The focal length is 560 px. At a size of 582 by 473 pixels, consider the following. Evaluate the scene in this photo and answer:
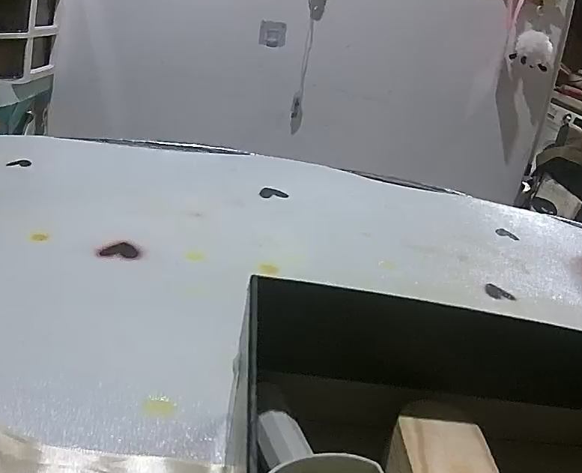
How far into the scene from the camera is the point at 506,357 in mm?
230

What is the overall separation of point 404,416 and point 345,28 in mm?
1085

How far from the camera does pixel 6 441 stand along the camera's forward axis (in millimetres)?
179

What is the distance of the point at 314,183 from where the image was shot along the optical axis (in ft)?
1.902

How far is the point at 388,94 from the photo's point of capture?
3.986ft

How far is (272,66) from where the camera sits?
1184 mm

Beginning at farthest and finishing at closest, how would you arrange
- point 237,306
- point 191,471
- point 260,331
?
point 237,306 > point 260,331 > point 191,471

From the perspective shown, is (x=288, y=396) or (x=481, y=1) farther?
(x=481, y=1)

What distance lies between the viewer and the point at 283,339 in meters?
0.217

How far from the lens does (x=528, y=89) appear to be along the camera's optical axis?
1213mm

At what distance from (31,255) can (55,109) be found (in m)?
0.959

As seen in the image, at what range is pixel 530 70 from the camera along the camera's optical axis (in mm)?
1186

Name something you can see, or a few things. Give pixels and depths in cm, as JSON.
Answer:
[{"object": "heart-patterned table", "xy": [22, 279], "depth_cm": 30.6}, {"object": "open black box", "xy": [396, 324], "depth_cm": 22.0}]

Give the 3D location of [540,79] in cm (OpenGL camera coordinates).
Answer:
(58.3, 39.5, -119.6)

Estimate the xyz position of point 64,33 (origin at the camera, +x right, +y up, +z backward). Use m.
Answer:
(-0.480, 0.473, -1.112)

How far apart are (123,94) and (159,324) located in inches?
39.61

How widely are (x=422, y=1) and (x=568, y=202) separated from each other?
0.566 metres

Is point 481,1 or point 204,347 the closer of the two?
point 204,347
